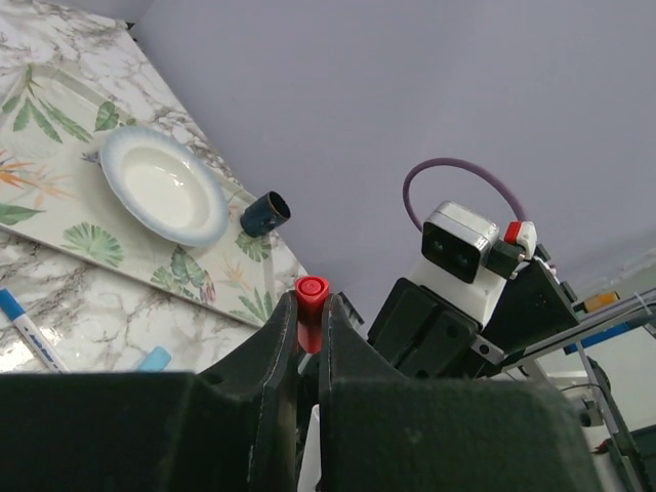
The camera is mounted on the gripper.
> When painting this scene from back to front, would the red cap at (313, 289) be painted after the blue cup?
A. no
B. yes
B.
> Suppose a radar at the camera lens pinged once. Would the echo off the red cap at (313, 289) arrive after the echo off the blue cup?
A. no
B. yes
A.
